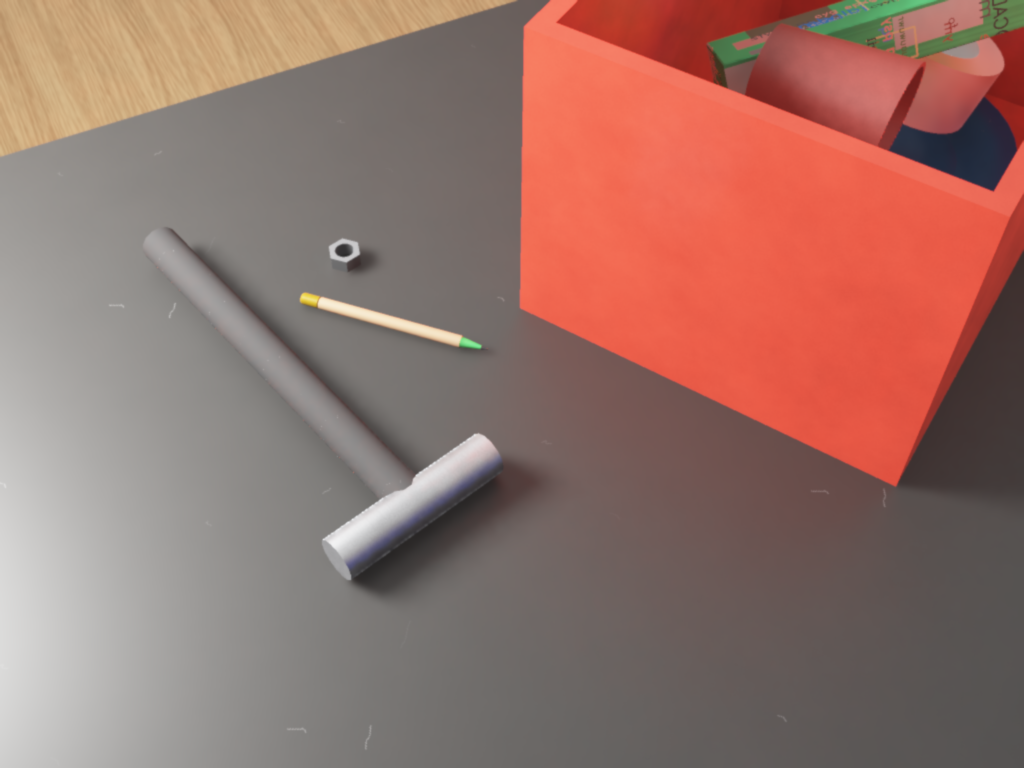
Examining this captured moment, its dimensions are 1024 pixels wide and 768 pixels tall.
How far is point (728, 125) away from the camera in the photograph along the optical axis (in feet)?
2.124

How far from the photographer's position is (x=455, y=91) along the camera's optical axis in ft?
3.232

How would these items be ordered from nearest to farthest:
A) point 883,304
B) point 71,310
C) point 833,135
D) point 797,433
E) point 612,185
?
point 833,135, point 883,304, point 612,185, point 797,433, point 71,310

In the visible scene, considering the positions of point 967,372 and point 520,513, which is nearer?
point 520,513

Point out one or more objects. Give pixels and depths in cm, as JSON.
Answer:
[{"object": "hammer", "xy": [331, 420], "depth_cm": 76.3}, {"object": "pen", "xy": [388, 321], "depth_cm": 83.3}]

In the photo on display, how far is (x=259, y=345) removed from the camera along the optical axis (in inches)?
31.40

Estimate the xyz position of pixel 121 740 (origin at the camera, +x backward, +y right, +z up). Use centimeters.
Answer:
(-66.7, -20.0, -18.2)

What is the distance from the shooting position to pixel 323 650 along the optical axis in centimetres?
69.9

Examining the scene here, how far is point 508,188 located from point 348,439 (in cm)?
25.4

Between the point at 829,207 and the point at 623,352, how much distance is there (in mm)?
207

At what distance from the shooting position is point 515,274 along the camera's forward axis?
869 millimetres

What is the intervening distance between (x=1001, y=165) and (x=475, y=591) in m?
0.487

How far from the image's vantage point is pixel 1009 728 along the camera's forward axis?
67.3cm

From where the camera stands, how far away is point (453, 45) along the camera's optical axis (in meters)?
1.019

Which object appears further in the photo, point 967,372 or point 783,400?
point 967,372

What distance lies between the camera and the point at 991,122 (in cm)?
93.6

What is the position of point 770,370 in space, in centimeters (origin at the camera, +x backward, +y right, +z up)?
(-75.6, 15.0, 0.8)

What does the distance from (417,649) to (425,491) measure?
0.088m
